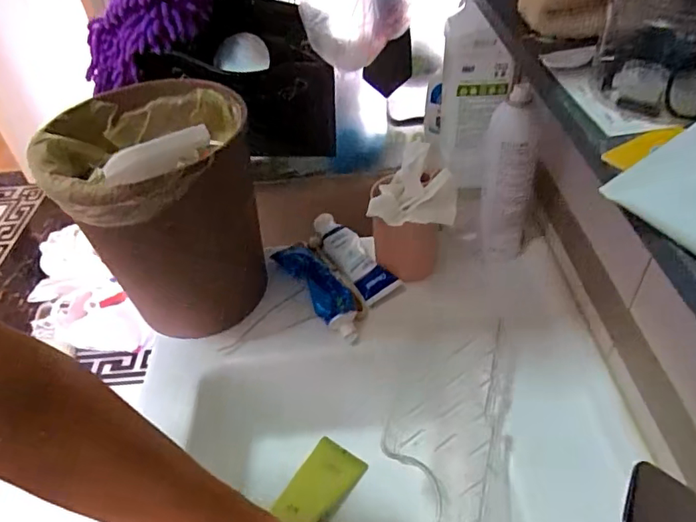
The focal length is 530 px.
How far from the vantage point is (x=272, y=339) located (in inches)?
24.63

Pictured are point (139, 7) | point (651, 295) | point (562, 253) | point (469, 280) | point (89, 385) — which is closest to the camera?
point (89, 385)

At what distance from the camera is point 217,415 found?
2.131ft

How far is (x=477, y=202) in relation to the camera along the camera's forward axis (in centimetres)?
68.3

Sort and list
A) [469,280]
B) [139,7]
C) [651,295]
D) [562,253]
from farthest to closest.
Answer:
[469,280]
[562,253]
[139,7]
[651,295]

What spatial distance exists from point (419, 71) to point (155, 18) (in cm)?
34.3

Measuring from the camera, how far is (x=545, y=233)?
0.662 meters

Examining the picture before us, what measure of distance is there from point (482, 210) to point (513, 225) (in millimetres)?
43

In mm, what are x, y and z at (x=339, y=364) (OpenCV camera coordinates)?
(-10, 123, 633)

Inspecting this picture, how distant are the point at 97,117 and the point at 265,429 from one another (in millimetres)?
415

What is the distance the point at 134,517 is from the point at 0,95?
187.9 centimetres

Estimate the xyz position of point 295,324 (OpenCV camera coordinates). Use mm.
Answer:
(-63, 76, 634)

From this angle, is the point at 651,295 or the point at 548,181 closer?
the point at 651,295

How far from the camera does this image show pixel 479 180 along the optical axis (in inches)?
26.25

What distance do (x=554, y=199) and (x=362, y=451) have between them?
0.387m

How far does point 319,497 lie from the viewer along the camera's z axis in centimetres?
64.5

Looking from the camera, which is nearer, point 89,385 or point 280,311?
point 89,385

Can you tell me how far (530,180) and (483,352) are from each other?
0.732ft

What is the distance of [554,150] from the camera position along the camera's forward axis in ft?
1.973

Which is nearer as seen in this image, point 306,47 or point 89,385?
point 89,385

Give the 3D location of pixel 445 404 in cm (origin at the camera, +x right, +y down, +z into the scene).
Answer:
(10.2, 14.9, 55.0)

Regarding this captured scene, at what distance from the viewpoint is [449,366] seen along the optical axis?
57.1cm

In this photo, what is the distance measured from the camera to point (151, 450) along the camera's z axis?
0.387 m
